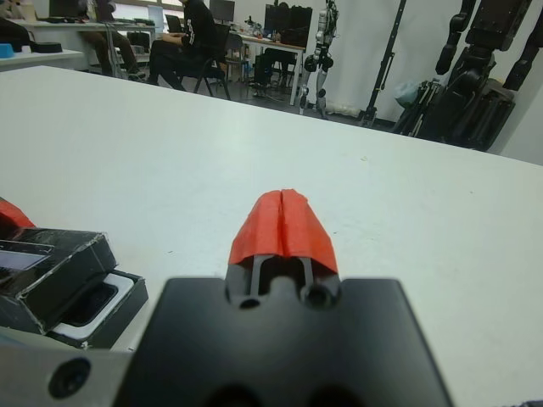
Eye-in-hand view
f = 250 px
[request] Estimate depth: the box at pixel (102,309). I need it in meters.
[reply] 0.140 meters or so.
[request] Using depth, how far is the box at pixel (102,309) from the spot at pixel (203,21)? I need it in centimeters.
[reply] It comes to 288.3 centimeters.
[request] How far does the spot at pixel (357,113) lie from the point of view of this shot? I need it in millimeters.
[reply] The spot at pixel (357,113) sits about 3189 millimeters away.
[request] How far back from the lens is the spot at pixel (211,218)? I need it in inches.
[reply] I'd estimate 9.8 inches.
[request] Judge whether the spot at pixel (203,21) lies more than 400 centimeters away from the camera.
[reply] No
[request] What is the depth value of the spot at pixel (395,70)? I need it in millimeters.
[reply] About 2851 millimeters.
